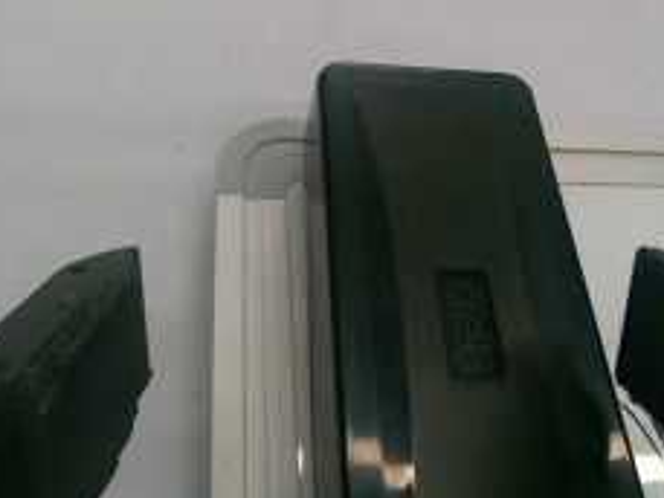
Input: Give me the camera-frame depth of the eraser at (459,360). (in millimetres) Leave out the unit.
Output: 107
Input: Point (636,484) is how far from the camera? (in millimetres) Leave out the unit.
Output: 100
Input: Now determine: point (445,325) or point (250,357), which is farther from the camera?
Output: point (250,357)
